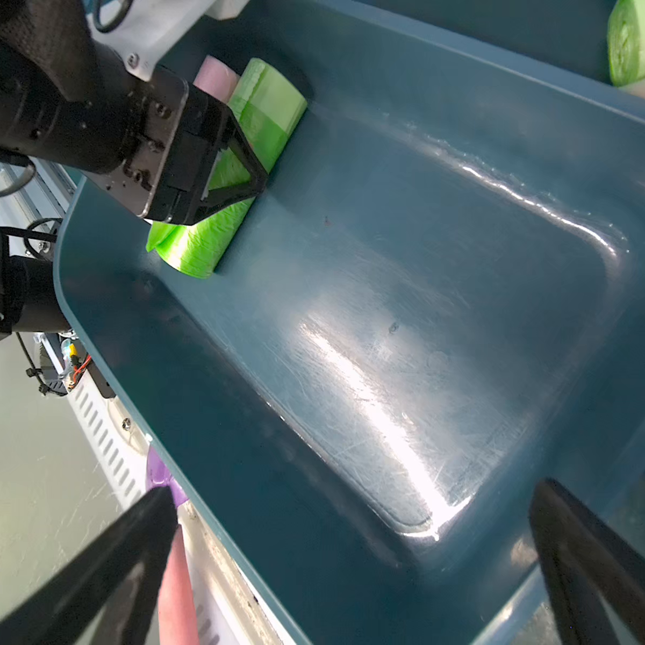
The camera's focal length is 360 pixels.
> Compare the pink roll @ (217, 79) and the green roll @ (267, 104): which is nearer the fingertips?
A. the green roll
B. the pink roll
A.
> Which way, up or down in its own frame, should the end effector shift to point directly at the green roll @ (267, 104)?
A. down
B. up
B.
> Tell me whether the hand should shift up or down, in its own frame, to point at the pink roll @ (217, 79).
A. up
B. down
A.
